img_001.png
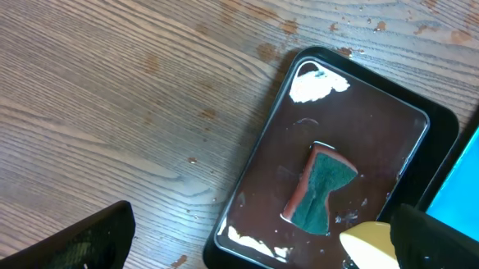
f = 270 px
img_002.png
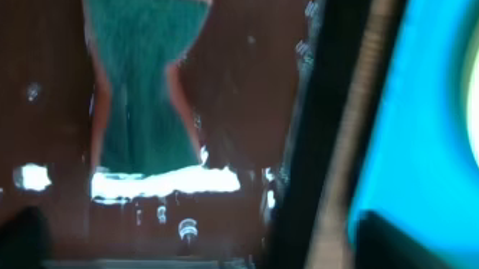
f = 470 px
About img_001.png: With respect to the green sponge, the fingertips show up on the left side of the frame.
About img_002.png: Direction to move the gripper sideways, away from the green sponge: right.
